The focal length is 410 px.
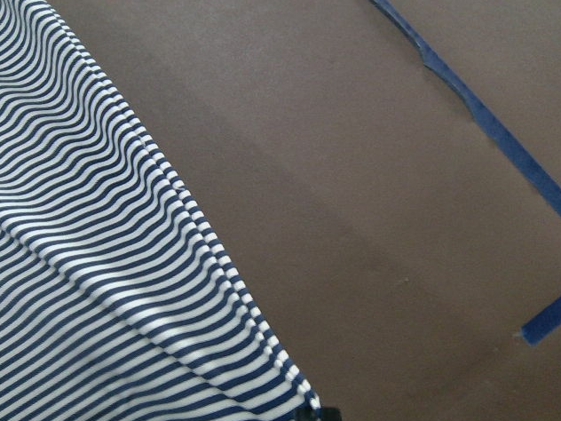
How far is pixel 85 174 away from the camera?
224 millimetres

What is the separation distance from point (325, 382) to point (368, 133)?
0.132 meters

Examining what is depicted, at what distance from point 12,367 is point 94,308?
5.0 cm

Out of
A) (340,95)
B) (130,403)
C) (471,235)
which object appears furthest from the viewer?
(340,95)

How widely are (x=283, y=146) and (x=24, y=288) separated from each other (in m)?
0.152

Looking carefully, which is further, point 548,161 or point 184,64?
point 184,64

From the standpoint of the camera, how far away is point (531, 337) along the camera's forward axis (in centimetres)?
19.9

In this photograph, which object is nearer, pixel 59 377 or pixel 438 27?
pixel 59 377

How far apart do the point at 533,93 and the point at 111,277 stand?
240mm

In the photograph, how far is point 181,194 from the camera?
0.203 m

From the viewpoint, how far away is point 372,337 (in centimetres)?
20.6

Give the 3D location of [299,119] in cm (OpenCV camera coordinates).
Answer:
(1.1, -5.1, 23.1)

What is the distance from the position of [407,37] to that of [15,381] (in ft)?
0.891

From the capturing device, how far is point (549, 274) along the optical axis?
0.667ft

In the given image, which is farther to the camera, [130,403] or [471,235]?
[471,235]

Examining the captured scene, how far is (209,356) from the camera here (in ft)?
0.598

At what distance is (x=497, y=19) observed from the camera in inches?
9.03

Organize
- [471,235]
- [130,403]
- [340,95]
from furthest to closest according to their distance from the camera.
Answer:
[340,95]
[471,235]
[130,403]

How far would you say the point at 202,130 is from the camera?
0.235m

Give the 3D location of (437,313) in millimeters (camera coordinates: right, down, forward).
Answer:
(78, 52, 205)

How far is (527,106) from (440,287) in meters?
0.109

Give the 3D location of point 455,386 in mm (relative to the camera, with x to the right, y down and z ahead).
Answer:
(85, 85, 198)

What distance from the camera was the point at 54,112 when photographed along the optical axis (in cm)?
23.7
